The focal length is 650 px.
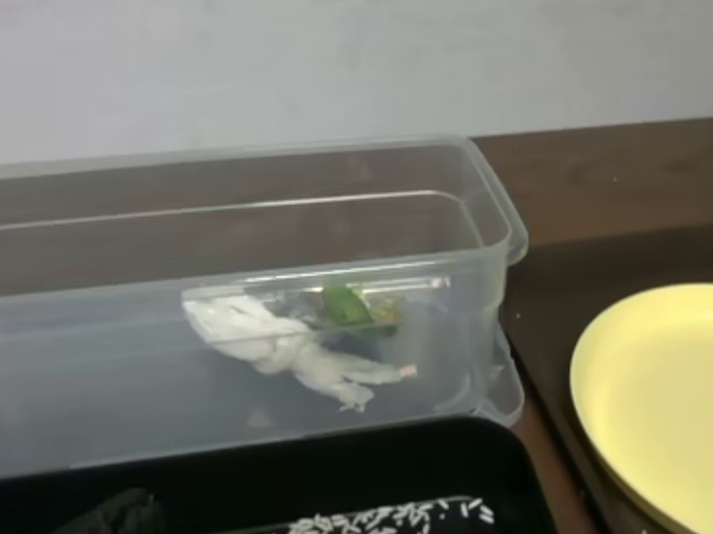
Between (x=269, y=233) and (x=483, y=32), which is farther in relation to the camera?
(x=483, y=32)

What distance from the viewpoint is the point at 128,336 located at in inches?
10.37

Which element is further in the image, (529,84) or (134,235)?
(529,84)

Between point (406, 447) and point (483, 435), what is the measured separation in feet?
0.107

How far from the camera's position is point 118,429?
29.2 cm

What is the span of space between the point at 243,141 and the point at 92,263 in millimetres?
246

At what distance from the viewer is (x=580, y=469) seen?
0.901ft

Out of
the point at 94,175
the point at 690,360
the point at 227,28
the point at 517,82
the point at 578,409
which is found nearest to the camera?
the point at 578,409

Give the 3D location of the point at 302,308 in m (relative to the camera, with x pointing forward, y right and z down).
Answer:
(0.262, -0.020, 0.017)

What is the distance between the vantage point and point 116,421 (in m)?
0.290

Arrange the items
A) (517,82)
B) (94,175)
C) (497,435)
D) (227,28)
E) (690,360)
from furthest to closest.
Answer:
(517,82) > (227,28) > (94,175) > (690,360) > (497,435)

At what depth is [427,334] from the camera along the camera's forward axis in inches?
11.00

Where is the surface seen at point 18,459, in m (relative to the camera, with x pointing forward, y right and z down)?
(0.297, -0.145, 0.084)

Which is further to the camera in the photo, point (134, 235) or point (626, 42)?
point (626, 42)

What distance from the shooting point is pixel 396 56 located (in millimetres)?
571

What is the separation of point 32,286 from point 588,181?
409mm

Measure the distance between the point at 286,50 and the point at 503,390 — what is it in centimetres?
36.8

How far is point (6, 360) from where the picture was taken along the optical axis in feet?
0.870

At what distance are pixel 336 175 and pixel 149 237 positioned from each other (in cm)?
10.9

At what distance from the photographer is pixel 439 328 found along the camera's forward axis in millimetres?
278

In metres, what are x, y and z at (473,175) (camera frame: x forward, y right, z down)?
(0.324, 0.060, -0.046)

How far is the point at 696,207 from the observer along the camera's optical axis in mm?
479

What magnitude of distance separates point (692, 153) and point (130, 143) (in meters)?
0.500
